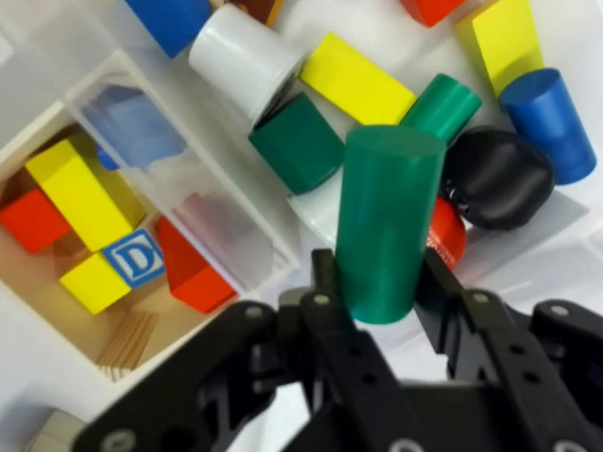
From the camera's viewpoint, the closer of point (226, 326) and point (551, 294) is point (226, 326).
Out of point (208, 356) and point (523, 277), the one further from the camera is point (523, 277).
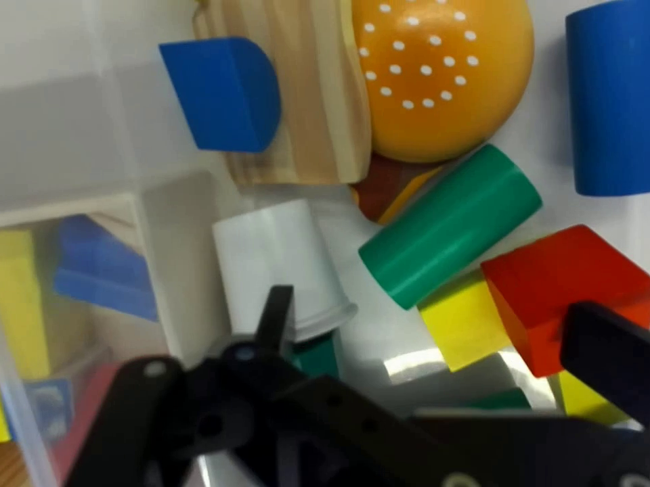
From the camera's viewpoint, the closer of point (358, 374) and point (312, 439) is point (312, 439).
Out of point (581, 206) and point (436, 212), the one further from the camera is point (581, 206).
